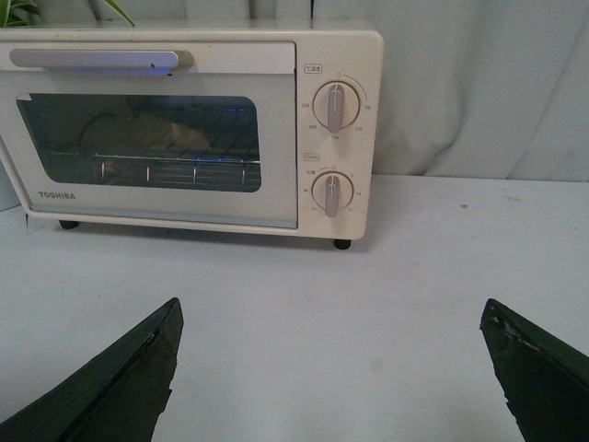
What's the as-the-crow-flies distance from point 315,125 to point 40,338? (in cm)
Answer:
approx. 27.6 centimeters
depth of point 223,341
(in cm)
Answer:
approx. 28.3 centimeters
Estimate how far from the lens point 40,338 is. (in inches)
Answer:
approx. 11.3 inches
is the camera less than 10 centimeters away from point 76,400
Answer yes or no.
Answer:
yes
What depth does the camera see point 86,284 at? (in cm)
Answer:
approx. 34.1 centimeters
